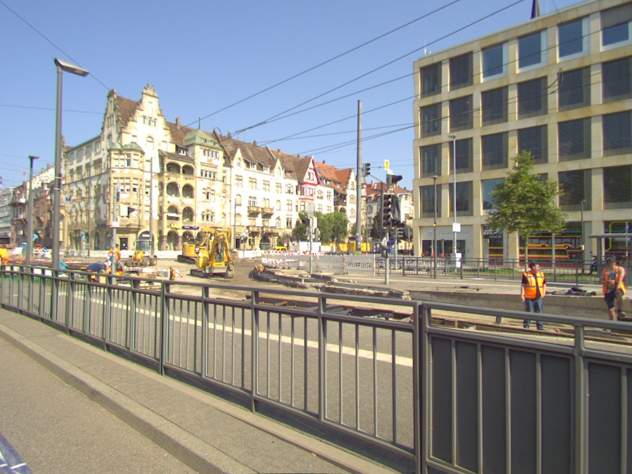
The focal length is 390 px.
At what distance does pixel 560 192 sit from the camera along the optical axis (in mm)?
24840

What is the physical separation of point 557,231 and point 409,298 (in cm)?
1696

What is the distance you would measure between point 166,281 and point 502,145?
1112 inches

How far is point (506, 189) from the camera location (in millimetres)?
25571

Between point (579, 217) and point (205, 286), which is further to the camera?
point (579, 217)

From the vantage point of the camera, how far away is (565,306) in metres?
11.0

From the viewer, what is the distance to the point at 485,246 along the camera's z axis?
34.1 metres

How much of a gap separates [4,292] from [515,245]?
33104mm

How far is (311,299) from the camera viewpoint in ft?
51.8

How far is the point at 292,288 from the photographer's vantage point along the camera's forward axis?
20171 mm

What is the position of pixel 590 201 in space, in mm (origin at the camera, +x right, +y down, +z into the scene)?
(19877, -2503, 29550)

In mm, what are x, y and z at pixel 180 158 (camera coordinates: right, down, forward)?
(-21524, -12098, 61415)

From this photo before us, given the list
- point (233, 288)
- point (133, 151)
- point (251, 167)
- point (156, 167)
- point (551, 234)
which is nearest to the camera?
point (233, 288)

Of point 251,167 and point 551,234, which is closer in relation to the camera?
point 551,234

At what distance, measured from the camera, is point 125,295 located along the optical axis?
1164cm

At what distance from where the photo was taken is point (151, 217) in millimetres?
58737

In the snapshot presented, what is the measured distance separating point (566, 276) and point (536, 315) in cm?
1590

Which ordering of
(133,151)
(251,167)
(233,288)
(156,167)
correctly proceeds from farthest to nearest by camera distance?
(251,167)
(156,167)
(133,151)
(233,288)

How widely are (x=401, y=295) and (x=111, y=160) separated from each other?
53795 mm

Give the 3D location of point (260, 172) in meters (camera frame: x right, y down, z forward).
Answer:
(-10.80, -12.12, 76.21)

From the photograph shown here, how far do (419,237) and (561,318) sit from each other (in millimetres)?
26944

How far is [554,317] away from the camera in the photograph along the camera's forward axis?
36.7ft

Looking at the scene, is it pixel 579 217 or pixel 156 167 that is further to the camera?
pixel 156 167
